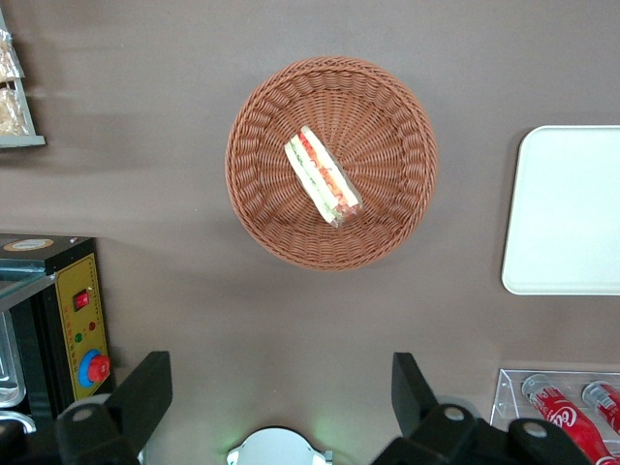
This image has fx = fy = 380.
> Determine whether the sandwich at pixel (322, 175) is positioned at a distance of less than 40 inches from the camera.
yep
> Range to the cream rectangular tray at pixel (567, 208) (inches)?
The depth is 23 inches.
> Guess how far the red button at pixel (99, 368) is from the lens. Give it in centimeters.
The camera is 63 centimeters from the red button at pixel (99, 368).
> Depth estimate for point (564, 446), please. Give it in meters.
I'd estimate 0.09 meters.
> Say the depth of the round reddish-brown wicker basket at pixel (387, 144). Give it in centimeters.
Looks like 55 centimeters.
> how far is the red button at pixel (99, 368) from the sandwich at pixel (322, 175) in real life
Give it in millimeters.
It's about 504 millimeters.
